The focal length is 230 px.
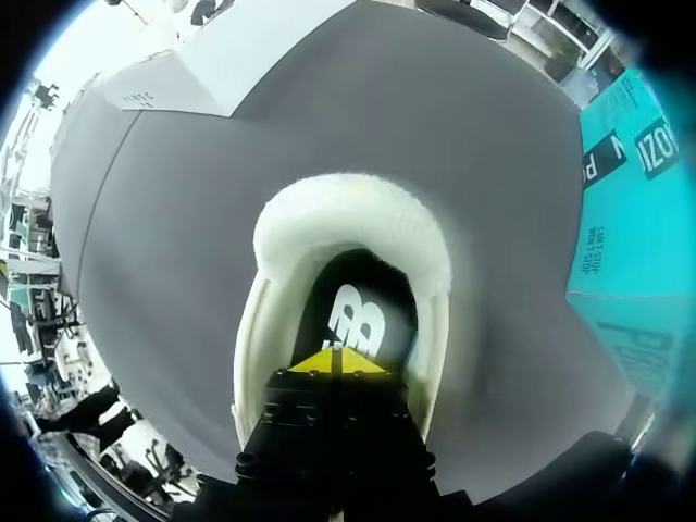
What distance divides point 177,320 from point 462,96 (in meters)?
0.34

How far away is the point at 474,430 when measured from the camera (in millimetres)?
137

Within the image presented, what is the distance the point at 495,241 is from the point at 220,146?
0.807 ft

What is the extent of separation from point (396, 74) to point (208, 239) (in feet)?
0.74

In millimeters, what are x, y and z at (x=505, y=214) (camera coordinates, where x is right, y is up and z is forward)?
(128, 38, 143)

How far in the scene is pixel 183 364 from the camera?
0.17 m

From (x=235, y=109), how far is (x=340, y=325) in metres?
0.22

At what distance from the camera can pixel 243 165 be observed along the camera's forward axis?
6.55 inches

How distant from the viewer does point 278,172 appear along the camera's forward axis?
0.16 m

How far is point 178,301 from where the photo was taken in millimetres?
169

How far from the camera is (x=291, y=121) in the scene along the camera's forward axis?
0.536 feet

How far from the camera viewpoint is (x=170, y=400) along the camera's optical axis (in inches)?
6.64

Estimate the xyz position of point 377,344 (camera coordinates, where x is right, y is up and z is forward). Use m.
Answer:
(0.018, -0.039, 0.107)

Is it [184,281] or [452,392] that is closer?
[452,392]

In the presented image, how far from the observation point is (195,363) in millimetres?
165

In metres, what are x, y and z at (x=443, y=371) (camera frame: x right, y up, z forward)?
(0.075, -0.079, 0.144)

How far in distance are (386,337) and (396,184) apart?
0.343ft

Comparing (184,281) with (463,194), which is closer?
(463,194)

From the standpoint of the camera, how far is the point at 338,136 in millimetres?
158

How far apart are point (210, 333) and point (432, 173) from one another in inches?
8.51
